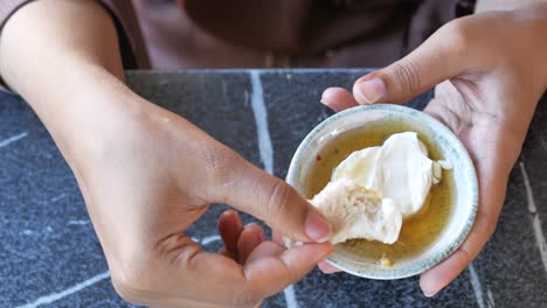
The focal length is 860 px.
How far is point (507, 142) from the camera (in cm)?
46.9
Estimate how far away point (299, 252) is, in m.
0.41
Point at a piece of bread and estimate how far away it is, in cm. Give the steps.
Position in the image: (358, 212)
Edge pixels: (314, 196), (400, 230)
Size in the image = sqrt((400 - 314)**2 + (230 - 196)**2) = 92 px
True size ~ 4.6 cm
Distance = focal length * true size / size in the image = 860 * 4.6 / 92 = 43.0 cm
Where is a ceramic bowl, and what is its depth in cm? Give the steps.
Position in the image: (445, 151)
Edge pixels: (333, 116), (457, 246)
Size in the image = sqrt((457 - 333)**2 + (246 - 116)**2) = 180 px
True size ~ 9.4 cm
Distance = focal length * true size / size in the image = 860 * 9.4 / 180 = 44.9 cm
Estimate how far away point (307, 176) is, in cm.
45.3
